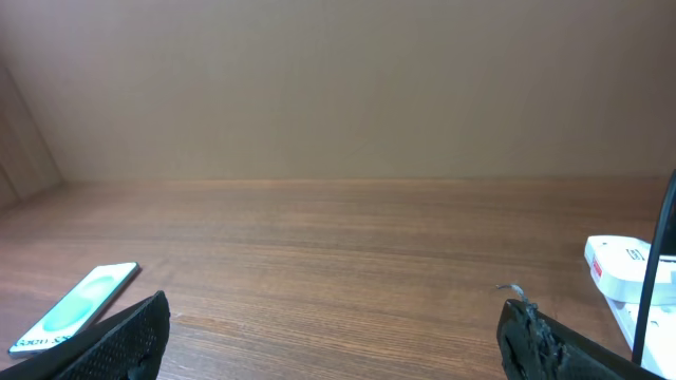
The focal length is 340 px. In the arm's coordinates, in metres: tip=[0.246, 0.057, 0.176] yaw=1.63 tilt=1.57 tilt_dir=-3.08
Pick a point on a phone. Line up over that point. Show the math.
Phone: pixel (74, 312)
Going straight down, the gripper lands: below the image
Gap right in the image ≈ -0.336 m
Gap up in the image ≈ 0.226 m
Image right, in the arm's axes = (cos(yaw), sin(yaw)) = (cos(1.63), sin(1.63)) = (-0.059, 0.998)
Image up, in the arm's axes = (-sin(yaw), cos(yaw)) = (-0.998, -0.059)
Move = gap right × image right + gap up × image up = -0.336 × (-0.059, 0.998) + 0.226 × (-0.998, -0.059) = (-0.206, -0.349) m
Goal = tip + move = (0.246, 0.057) + (-0.206, -0.349) = (0.040, -0.292) m
Distance to move = √((-0.206)² + (-0.349)²) = 0.405 m
Lined up to begin with (within 0.02 m)? 0.405 ≥ 0.02, so no
